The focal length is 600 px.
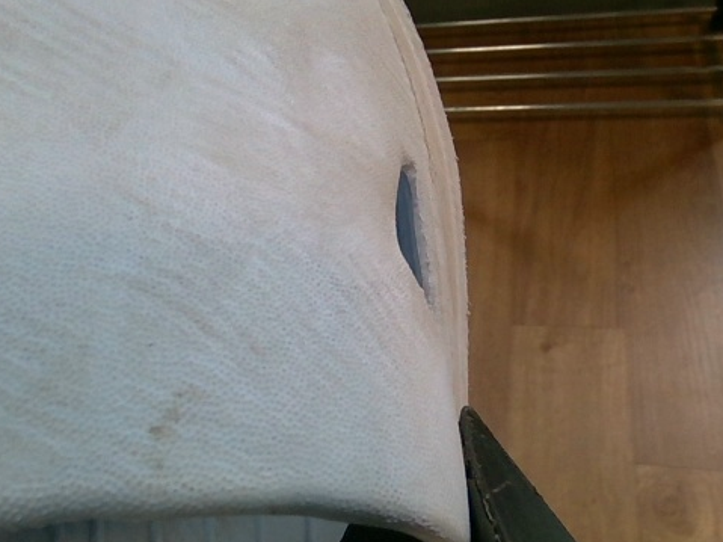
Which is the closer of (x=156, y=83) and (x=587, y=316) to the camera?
(x=156, y=83)

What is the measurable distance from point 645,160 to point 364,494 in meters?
0.680

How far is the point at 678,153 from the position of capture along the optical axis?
64.3 centimetres

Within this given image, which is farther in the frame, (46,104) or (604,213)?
(604,213)

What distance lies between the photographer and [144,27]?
0.235 ft

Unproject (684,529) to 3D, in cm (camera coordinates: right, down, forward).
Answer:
(24.8, 19.8, 43.9)

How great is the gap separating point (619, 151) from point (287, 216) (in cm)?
68.1

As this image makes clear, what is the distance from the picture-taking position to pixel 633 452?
1.567 ft

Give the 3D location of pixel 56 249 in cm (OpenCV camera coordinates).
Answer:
(-2.9, -0.2, 5.9)

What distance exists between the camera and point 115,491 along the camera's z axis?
5.2 cm

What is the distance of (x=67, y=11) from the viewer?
0.235 feet

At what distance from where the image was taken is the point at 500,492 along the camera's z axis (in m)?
0.072

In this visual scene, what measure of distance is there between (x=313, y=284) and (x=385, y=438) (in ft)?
0.059

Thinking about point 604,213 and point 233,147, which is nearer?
point 233,147

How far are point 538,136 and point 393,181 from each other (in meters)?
0.673

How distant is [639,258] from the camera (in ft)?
1.901

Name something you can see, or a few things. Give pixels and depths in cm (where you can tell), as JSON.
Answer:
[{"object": "shoe rack", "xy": [587, 20]}, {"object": "held slide", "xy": [168, 227], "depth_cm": 6.1}]

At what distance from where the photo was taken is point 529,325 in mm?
564
